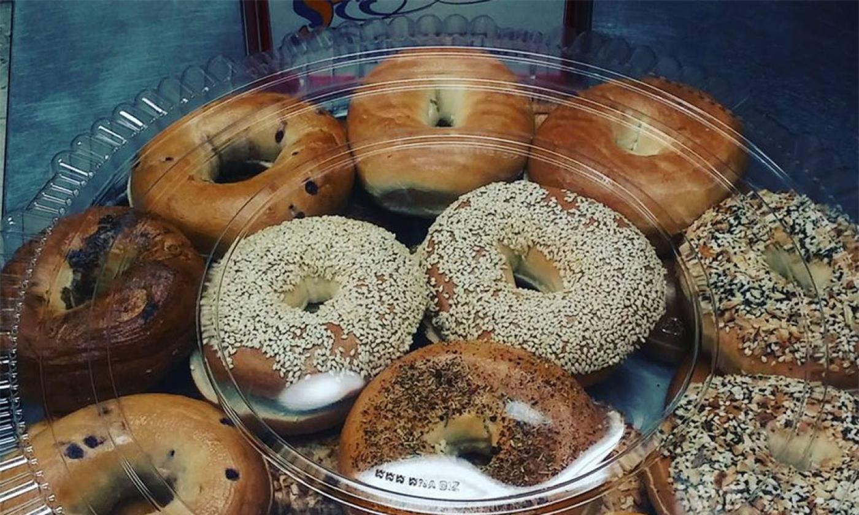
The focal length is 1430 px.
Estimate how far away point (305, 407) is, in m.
0.602
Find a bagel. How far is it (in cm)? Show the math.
Pixel: (475, 424)
Opposite edges: (343, 427), (622, 422)
Size in the image = sqrt((622 - 343)^2 + (427 - 422)^2) = 279 px
Physical size ≈ 11.3 cm
Depth = focal length * physical size / size in the image = 1430 * 11.3 / 279 = 57.9 cm
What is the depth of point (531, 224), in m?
0.652
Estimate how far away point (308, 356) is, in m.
0.608
